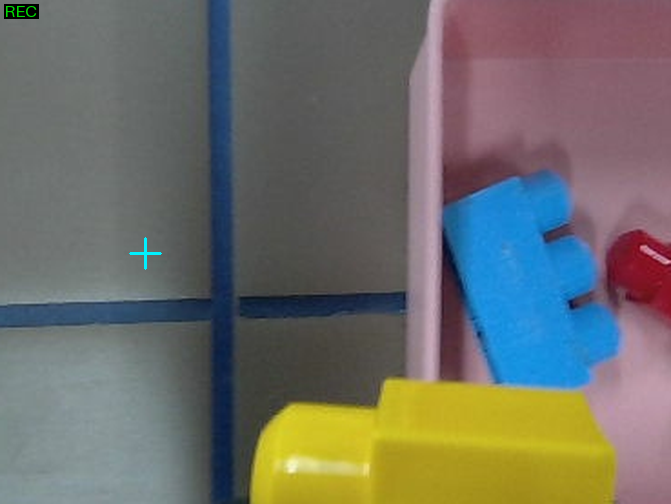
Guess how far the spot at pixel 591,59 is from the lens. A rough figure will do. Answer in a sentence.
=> It's roughly 37 cm from the lens.
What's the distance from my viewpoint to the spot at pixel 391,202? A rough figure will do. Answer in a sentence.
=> The depth is 38 cm.
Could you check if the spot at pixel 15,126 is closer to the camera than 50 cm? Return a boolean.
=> True
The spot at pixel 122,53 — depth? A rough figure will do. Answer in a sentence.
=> Its depth is about 37 cm.
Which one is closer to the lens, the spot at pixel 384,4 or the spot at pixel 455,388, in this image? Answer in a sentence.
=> The spot at pixel 455,388 is closest.
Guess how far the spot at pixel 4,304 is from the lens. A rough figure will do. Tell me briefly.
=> Around 38 cm.
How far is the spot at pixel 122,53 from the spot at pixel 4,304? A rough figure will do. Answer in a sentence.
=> It's about 12 cm.
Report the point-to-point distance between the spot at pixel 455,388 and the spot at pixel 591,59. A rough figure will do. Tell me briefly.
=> Around 26 cm.
